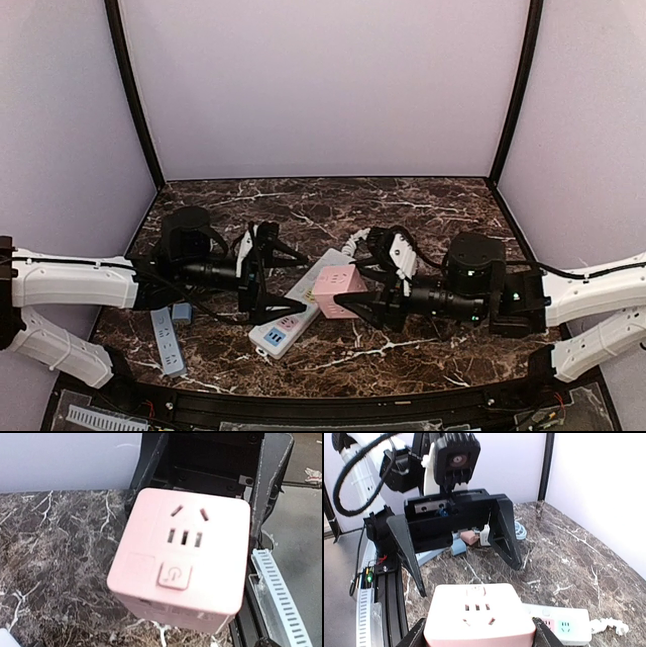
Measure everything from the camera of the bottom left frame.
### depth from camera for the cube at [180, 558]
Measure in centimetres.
10.5

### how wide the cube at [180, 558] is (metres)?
0.058

